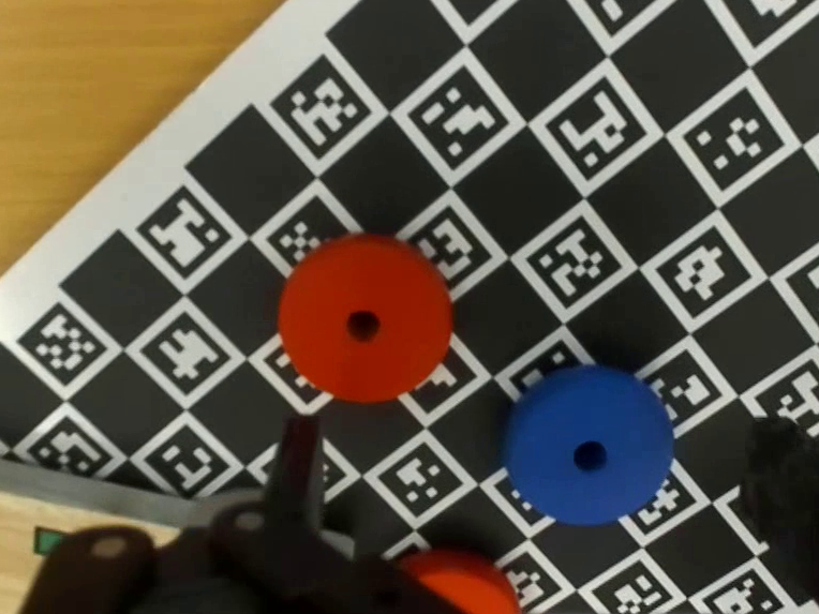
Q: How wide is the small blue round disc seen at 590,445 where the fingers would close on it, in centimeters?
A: 4
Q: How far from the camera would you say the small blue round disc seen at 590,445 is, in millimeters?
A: 180
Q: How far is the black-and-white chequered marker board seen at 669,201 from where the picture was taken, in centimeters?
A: 17
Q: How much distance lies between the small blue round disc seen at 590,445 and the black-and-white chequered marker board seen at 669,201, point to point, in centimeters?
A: 6
